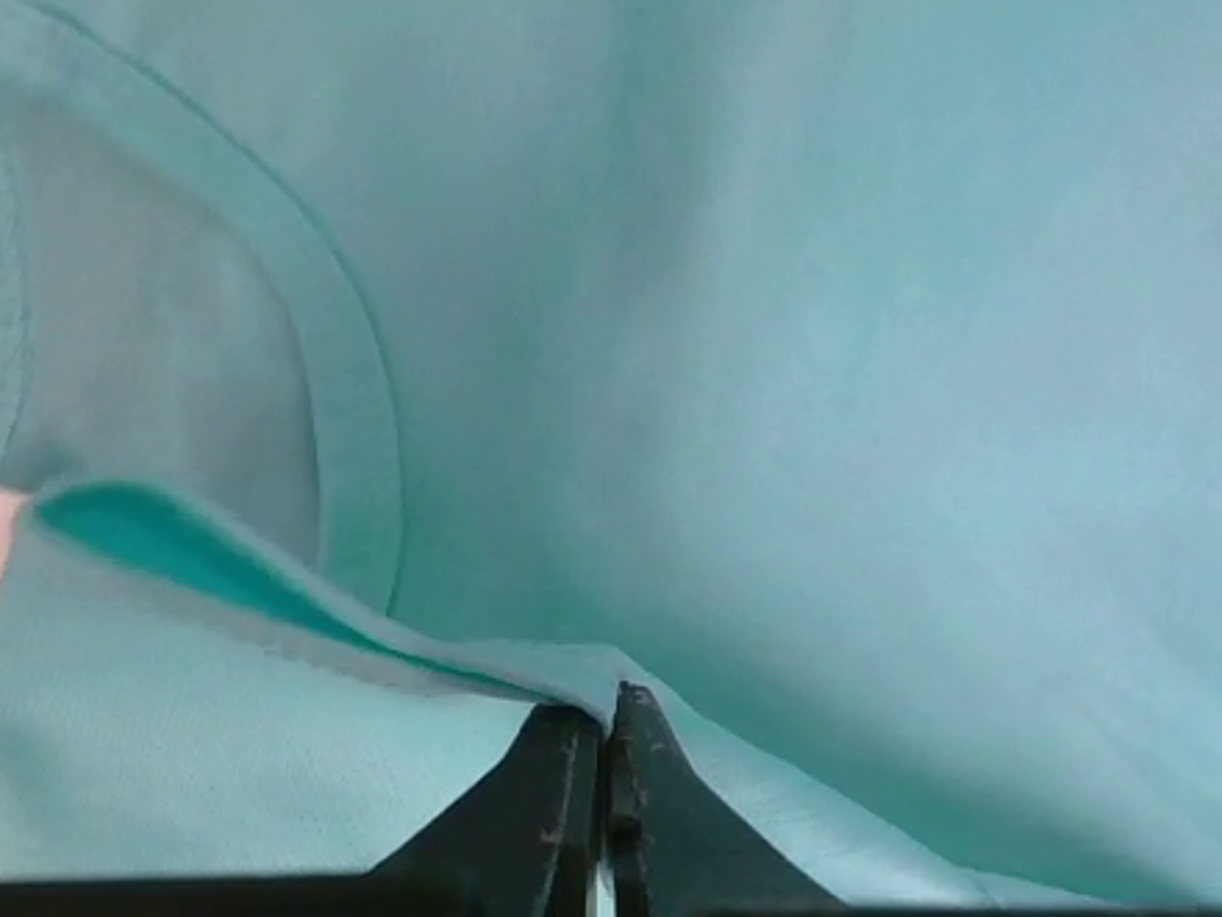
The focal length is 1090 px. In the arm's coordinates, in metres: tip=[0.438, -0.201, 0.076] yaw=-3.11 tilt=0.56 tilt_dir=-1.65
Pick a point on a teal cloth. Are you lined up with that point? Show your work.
Teal cloth: at (926, 332)
Where the gripper would land: (592, 578)
Offset right in the picture ≈ 0.059 m
Offset up in the picture ≈ 0.046 m
Picture right, in the arm's axes = (cos(yaw), sin(yaw)) = (cos(-3.11), sin(-3.11)) = (-1.000, -0.032)
Picture up, in the arm's axes = (-sin(yaw), cos(yaw)) = (0.032, -1.000)
Move = offset right × picture right + offset up × picture up = 0.059 × (-1.000, -0.032) + 0.046 × (0.032, -1.000) = (-0.058, -0.048) m
New position = tip + move = (0.438, -0.201) + (-0.058, -0.048) = (0.380, -0.249) m
Length of the move = √((-0.058)² + (-0.048)²) = 0.075 m
Lined up (within 0.02 m)? 0.075 ≥ 0.02, so no
